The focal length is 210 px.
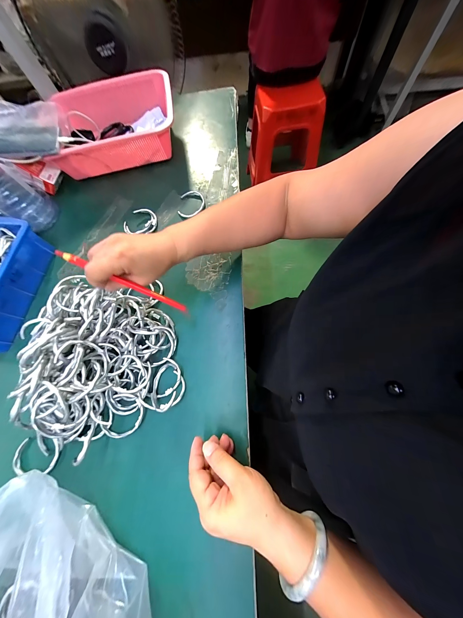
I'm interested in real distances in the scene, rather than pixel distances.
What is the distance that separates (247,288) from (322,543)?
95.3 centimetres

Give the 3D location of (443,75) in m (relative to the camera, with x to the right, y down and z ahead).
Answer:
(1.631, -1.792, 1.590)

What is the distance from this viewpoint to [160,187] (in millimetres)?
464

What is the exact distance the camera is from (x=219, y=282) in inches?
14.58

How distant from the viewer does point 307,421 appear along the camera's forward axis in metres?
0.21

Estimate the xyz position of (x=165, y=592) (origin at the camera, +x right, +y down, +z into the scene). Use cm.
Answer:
(-7.9, 33.9, 24.7)

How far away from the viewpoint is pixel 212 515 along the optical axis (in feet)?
0.65

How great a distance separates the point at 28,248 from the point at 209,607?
1.942ft

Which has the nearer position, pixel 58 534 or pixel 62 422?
pixel 58 534

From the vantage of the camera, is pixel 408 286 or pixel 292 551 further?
pixel 292 551

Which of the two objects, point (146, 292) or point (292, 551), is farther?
point (146, 292)

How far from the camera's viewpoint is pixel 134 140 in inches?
16.38

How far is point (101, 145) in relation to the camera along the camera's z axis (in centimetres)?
41.7

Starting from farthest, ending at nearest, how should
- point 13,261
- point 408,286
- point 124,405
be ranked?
1. point 13,261
2. point 124,405
3. point 408,286

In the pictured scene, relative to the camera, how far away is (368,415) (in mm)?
160

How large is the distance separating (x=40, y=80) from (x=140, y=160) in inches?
10.56

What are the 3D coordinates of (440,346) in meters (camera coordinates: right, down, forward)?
(0.143, 0.026, 0.142)

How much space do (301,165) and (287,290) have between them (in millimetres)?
1081

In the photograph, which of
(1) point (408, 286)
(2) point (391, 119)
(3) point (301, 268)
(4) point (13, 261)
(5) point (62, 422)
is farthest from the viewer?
(2) point (391, 119)

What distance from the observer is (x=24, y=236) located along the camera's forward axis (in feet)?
1.21

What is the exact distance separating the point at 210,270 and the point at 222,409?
0.764 feet

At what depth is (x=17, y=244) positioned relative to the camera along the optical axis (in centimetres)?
36.1

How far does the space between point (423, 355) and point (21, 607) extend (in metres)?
0.47
